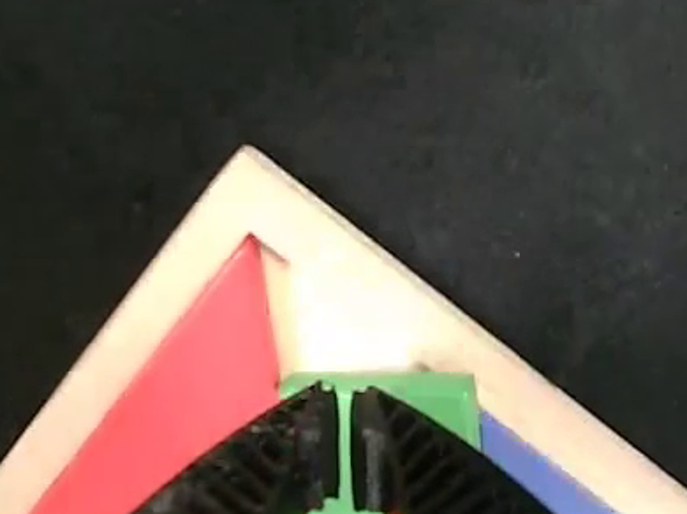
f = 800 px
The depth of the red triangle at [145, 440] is 15.8 cm.
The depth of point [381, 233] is 15.4 cm.
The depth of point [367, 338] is 15.3 cm.
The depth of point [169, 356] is 15.3 cm.
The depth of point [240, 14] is 14.7 cm.
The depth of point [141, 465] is 16.0 cm.
